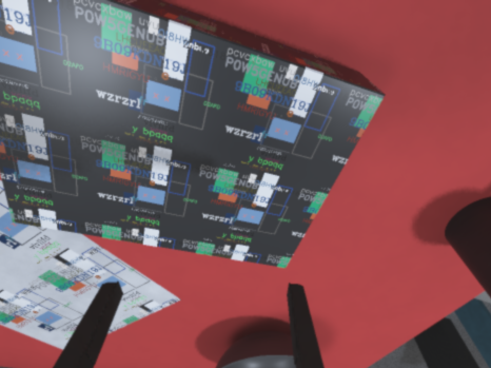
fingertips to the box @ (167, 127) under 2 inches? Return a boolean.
false
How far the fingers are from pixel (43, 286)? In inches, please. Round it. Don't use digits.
twelve inches
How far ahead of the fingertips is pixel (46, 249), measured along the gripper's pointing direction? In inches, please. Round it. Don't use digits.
five inches
